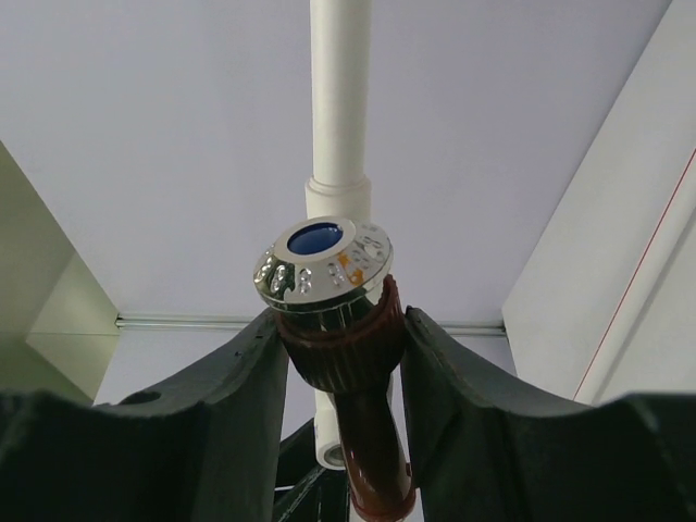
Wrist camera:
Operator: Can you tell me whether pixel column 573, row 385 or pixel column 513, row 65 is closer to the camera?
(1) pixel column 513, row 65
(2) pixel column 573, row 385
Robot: (1) pixel column 513, row 65
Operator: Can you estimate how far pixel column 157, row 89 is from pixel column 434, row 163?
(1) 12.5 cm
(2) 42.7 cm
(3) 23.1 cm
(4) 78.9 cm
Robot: (2) 42.7 cm
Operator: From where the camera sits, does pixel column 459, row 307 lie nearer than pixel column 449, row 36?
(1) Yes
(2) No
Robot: (2) No
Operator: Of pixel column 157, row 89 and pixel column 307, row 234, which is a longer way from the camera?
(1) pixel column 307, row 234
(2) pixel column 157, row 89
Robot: (2) pixel column 157, row 89
